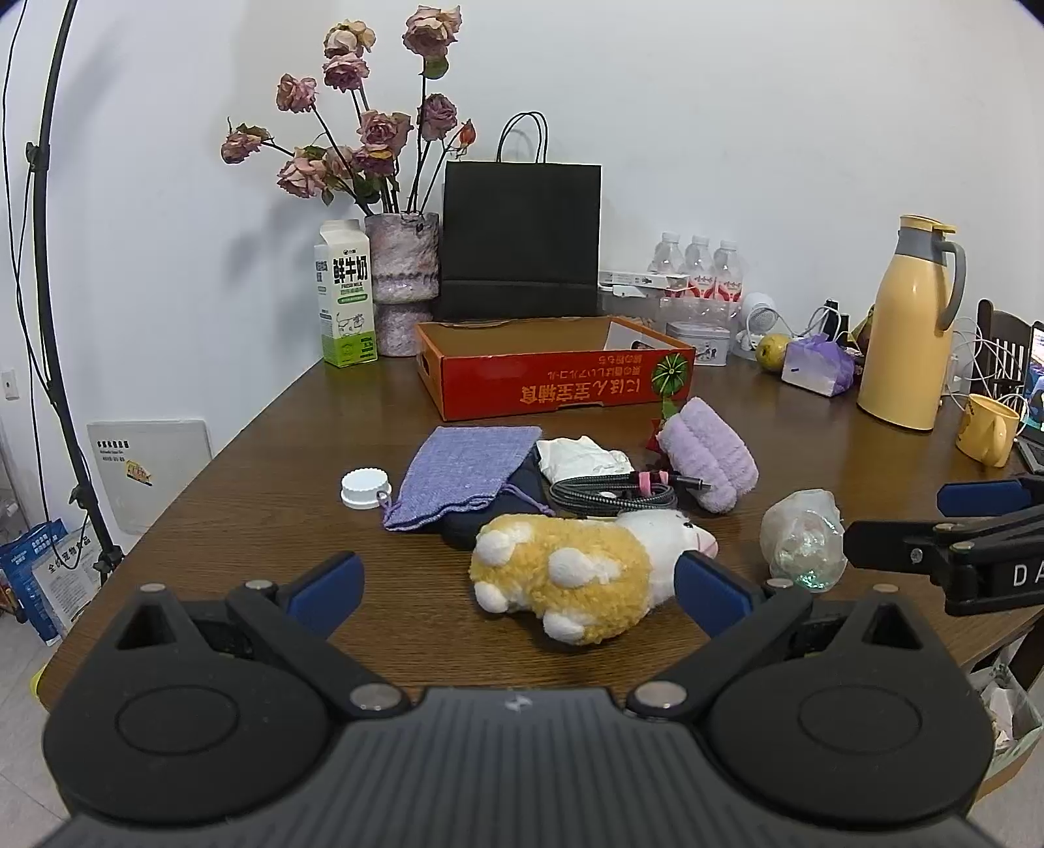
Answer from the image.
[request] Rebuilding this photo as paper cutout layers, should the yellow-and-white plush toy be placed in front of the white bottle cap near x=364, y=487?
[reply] yes
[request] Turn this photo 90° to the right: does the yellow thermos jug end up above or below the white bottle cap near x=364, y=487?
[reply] below
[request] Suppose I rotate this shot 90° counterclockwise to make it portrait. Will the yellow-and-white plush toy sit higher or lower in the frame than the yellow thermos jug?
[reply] lower
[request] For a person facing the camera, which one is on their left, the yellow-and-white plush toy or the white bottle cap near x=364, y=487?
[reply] the yellow-and-white plush toy
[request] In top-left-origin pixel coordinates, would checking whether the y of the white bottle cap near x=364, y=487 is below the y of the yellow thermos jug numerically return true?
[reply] no
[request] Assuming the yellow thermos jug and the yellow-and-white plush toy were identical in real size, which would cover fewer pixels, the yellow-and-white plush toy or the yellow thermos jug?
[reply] the yellow thermos jug
